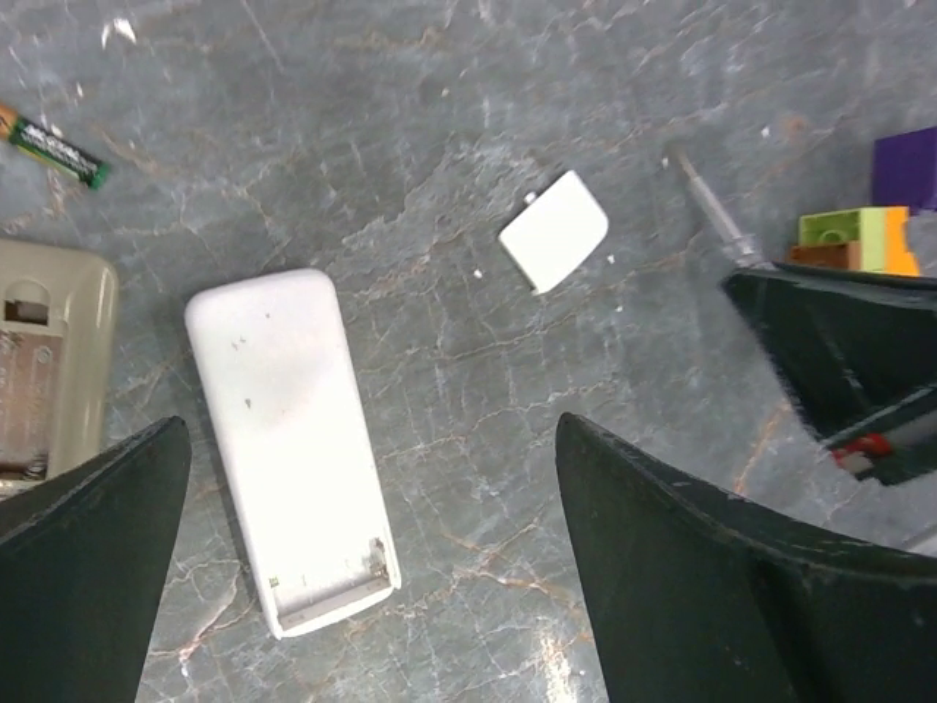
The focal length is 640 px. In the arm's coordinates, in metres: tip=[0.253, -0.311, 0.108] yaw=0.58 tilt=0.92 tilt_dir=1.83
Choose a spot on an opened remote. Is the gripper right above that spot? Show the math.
Opened remote: at (18, 387)
Spot straight below the gripper: (287, 400)
Offset right in the image ≈ -0.085 m
Offset up in the image ≈ 0.008 m
Image right, in the arm's axes = (cos(yaw), sin(yaw)) = (cos(0.58), sin(0.58)) = (0.836, 0.548)
Image up, in the arm's axes = (-sin(yaw), cos(yaw)) = (-0.548, 0.836)
Move = offset right × image right + offset up × image up = -0.085 × (0.836, 0.548) + 0.008 × (-0.548, 0.836) = (-0.075, -0.040) m
Target = tip + move = (0.253, -0.311) + (-0.075, -0.040) = (0.178, -0.351) m
Distance to move = √((-0.075)² + (-0.040)²) = 0.085 m
Lined up (within 0.02 m)? 0.085 ≥ 0.02, so no
